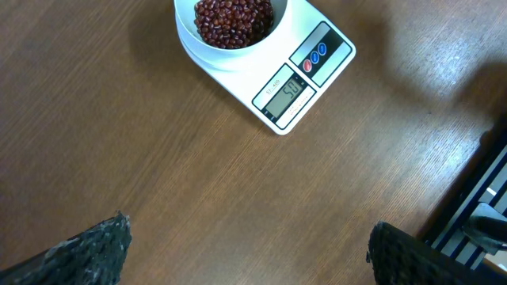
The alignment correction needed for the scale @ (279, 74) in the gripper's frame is 1.3 in right and 0.3 in up.
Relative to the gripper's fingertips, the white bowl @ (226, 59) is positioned 1.3 in left, 1.0 in up and 9.9 in forward.
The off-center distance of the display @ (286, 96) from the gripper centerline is 1.6 in right.
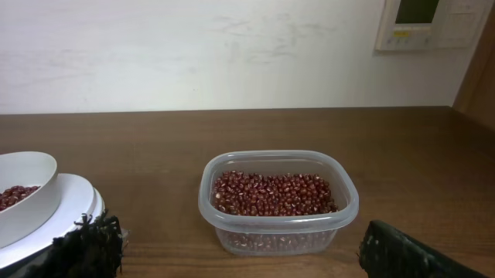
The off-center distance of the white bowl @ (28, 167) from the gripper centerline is 10.4 in left.
